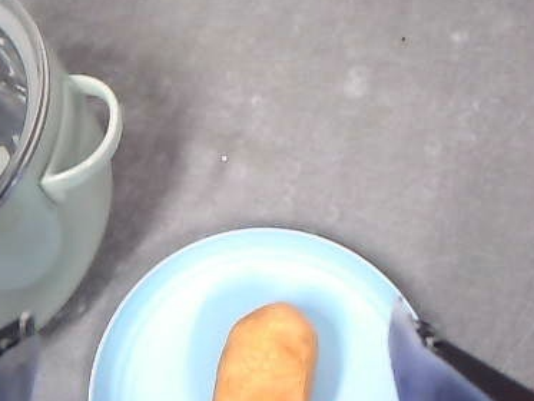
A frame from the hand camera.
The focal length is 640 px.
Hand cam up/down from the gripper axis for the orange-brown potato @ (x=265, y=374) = down
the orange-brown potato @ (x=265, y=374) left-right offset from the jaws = right: 0.026 m
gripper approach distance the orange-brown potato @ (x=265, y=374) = 0.166 m
